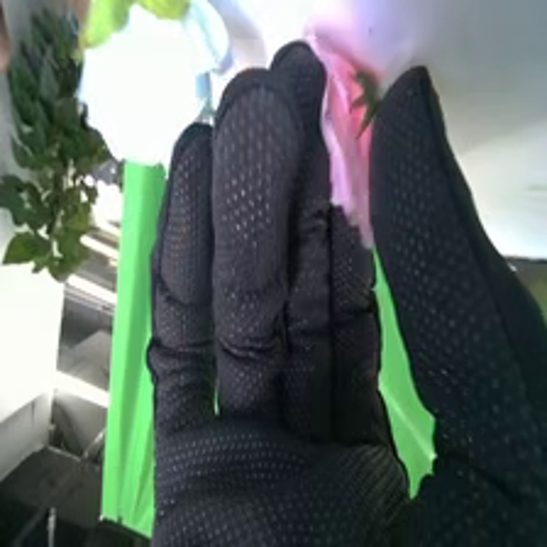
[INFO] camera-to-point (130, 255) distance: 1.2 m.
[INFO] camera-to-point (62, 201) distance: 2.4 m.
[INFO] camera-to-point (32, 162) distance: 2.2 m.
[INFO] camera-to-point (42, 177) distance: 2.4 m.
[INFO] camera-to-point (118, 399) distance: 1.3 m.
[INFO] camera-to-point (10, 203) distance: 2.3 m.
